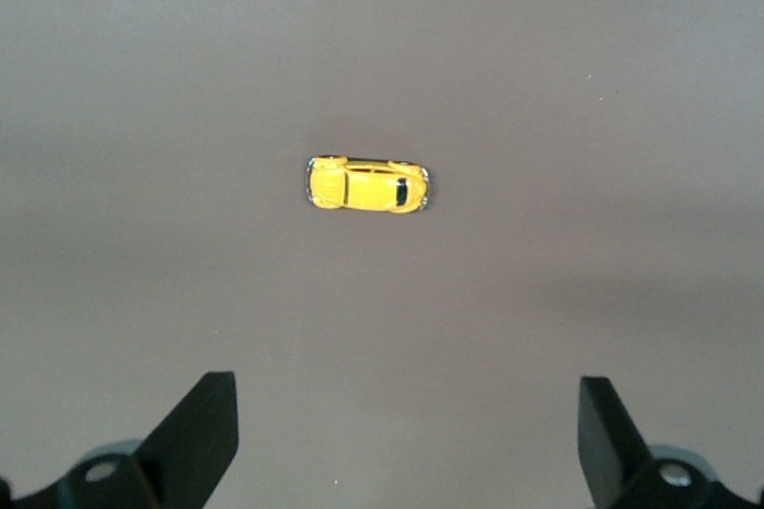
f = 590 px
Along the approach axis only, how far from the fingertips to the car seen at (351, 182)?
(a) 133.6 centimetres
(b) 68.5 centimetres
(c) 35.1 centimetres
(c) 35.1 centimetres
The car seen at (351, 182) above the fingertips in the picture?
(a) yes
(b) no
(a) yes
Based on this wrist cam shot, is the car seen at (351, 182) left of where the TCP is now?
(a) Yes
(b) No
(a) Yes
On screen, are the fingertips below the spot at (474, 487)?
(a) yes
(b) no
(b) no
